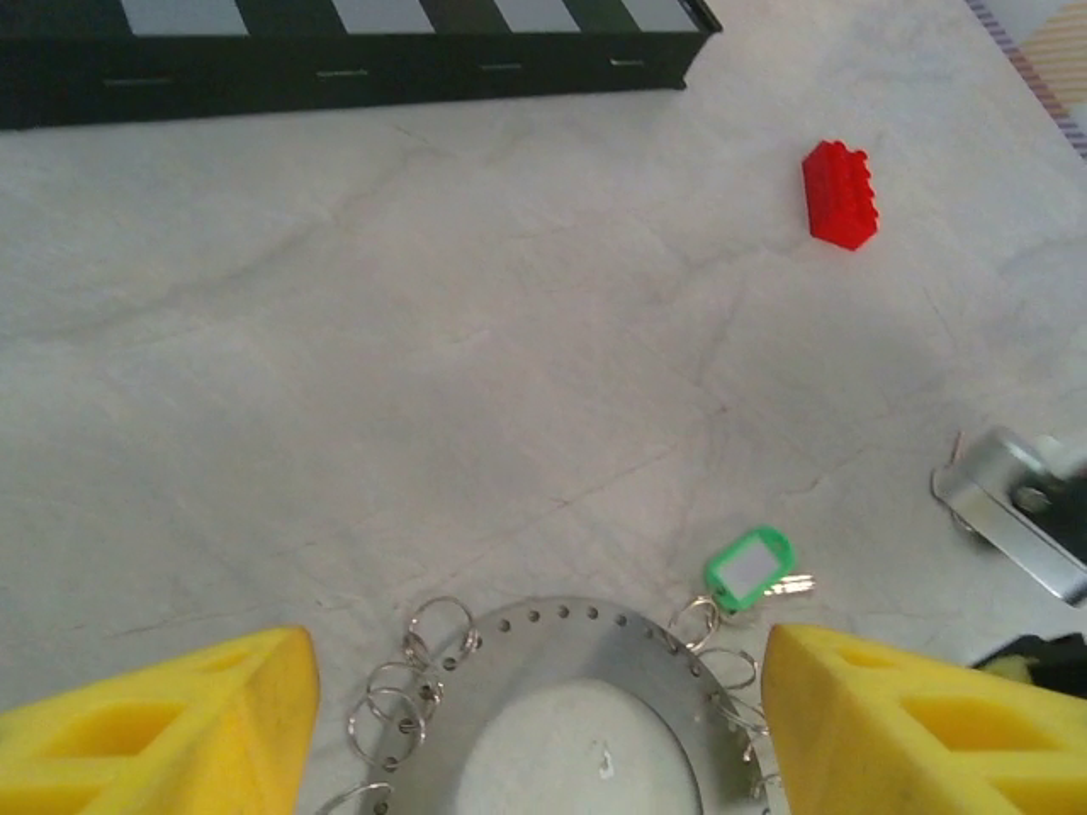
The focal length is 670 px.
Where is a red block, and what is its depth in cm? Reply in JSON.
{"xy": [843, 219], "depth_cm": 37.8}
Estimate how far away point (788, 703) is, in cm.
8.6
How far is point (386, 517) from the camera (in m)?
0.236
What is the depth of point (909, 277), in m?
0.403
